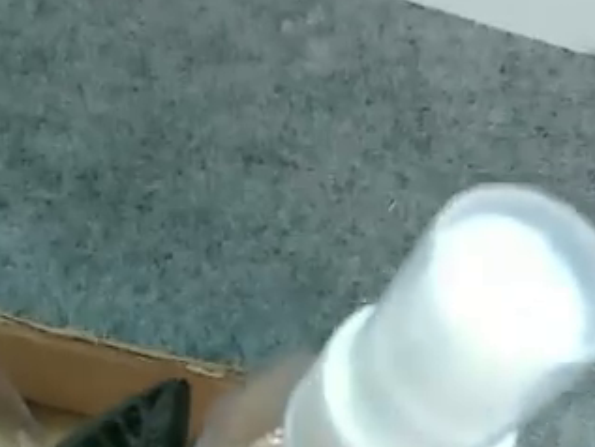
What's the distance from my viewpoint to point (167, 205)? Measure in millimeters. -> 231
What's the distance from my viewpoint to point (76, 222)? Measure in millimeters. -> 227
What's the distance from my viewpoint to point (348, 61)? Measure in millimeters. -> 258
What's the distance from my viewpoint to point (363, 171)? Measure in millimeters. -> 241
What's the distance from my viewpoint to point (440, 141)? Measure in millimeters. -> 247
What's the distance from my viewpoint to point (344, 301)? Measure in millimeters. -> 222
